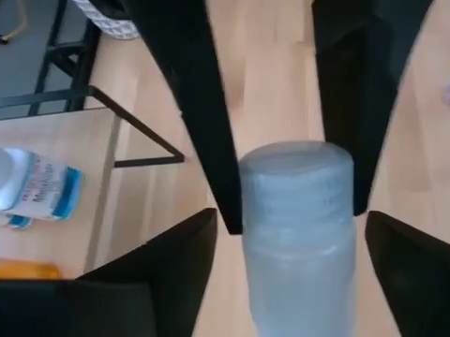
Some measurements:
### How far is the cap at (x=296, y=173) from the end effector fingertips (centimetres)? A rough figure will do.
4cm.

